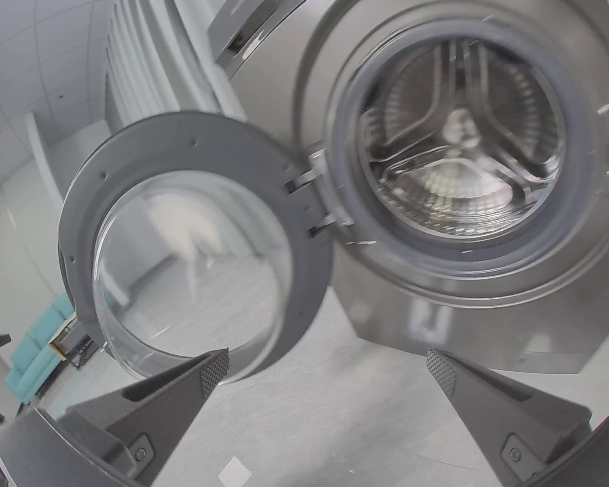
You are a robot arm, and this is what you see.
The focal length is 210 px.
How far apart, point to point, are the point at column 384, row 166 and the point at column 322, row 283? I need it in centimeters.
Approximately 39.0 cm.
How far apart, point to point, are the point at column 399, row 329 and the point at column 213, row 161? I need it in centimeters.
Approximately 48.6 cm.
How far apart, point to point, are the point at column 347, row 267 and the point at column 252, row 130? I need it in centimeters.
Approximately 30.0 cm.
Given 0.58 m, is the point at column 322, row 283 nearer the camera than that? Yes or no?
Yes.
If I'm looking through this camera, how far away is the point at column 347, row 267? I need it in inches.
Approximately 16.6 in.
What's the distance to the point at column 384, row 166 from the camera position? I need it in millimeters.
Approximately 545 mm.
